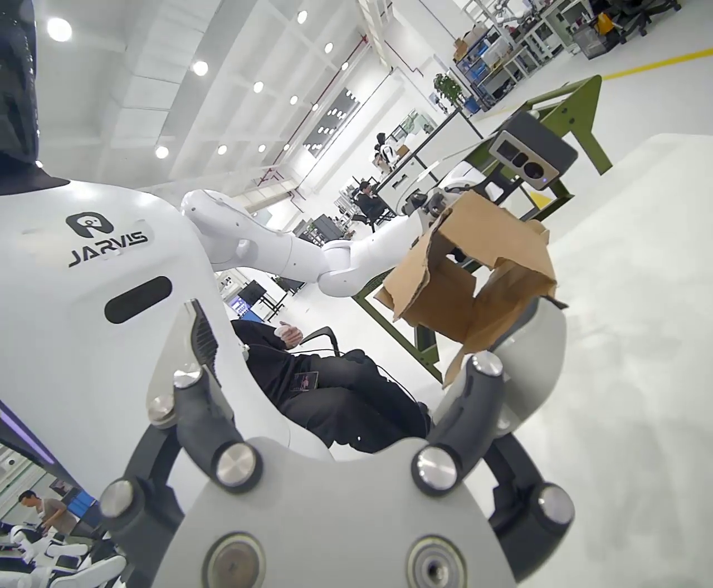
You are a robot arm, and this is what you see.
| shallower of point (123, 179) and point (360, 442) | point (360, 442) |
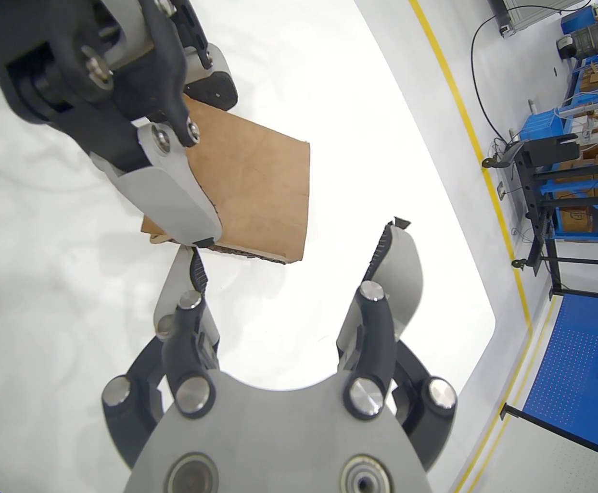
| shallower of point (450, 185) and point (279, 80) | point (279, 80) |
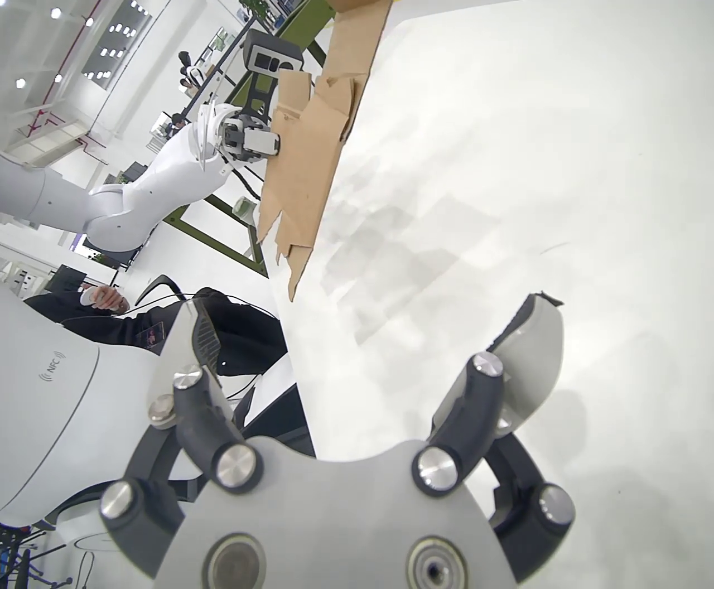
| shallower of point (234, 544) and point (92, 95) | point (234, 544) |
